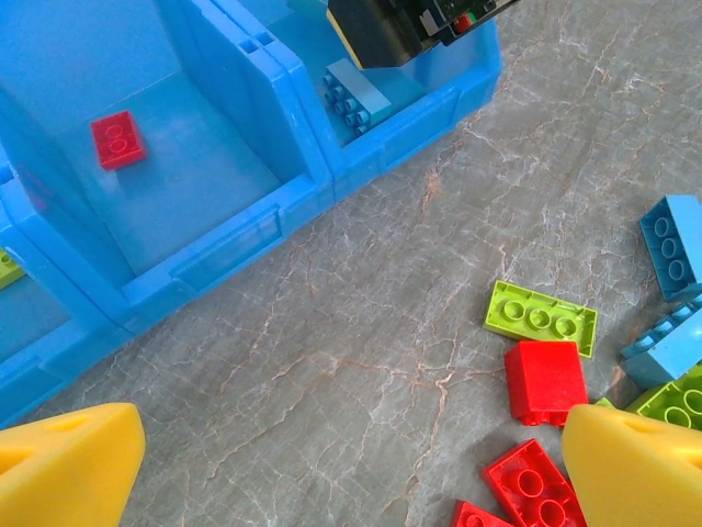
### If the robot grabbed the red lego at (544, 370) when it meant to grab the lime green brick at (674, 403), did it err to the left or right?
left

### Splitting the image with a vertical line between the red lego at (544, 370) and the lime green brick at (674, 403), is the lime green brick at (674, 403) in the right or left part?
right

